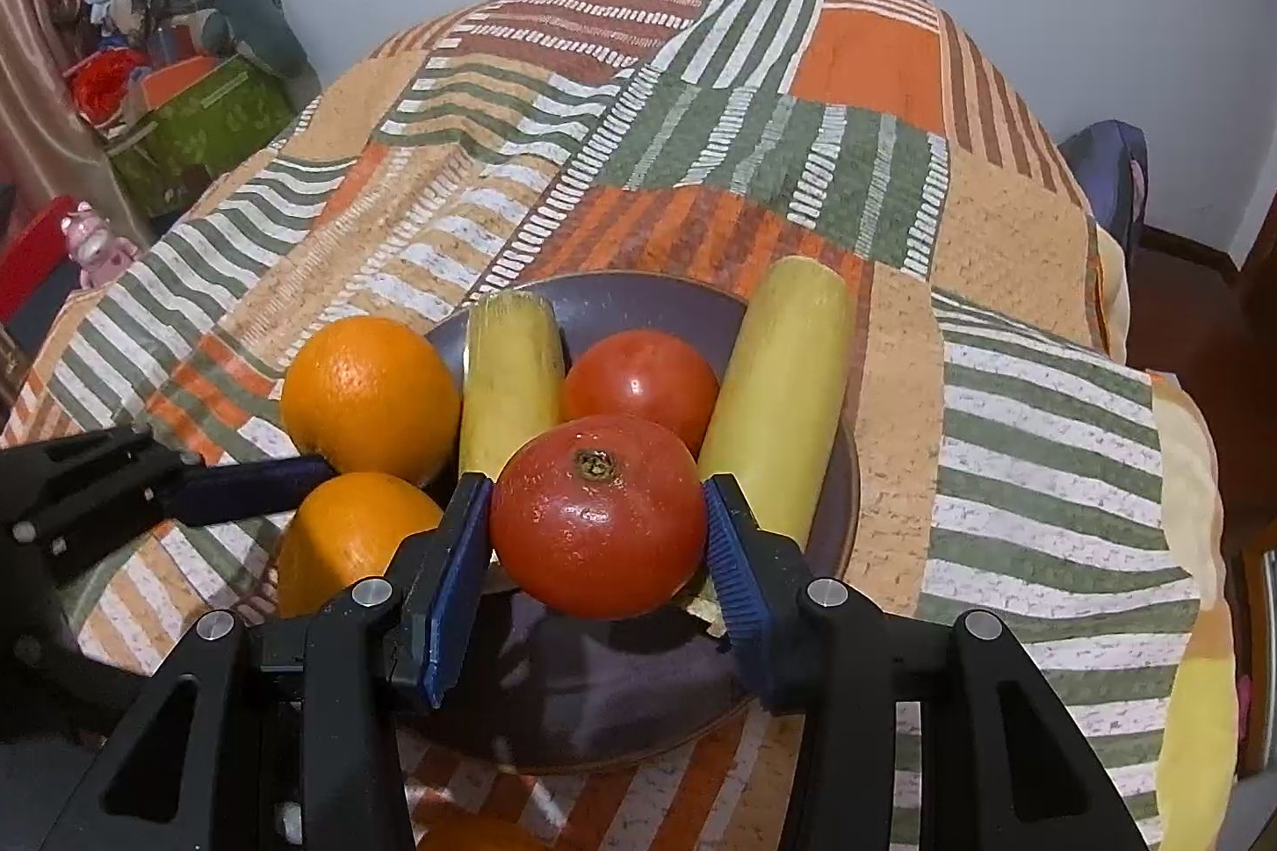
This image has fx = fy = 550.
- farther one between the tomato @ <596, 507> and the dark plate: The dark plate
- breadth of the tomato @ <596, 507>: 4.3 centimeters
